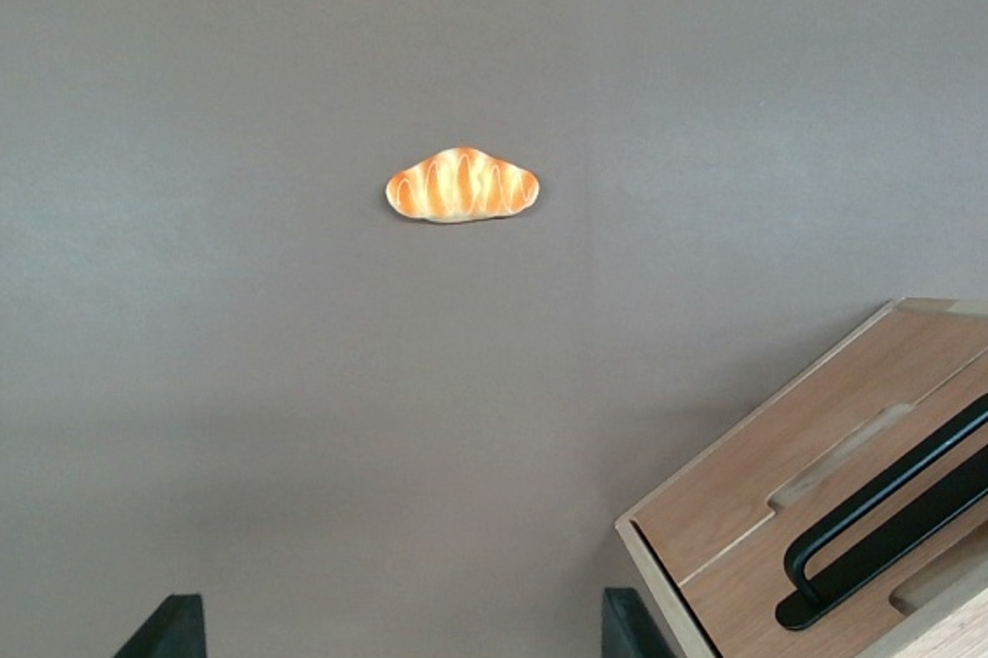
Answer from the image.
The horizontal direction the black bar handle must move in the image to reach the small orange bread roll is left.
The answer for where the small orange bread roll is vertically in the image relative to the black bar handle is up.
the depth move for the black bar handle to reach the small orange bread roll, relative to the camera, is farther
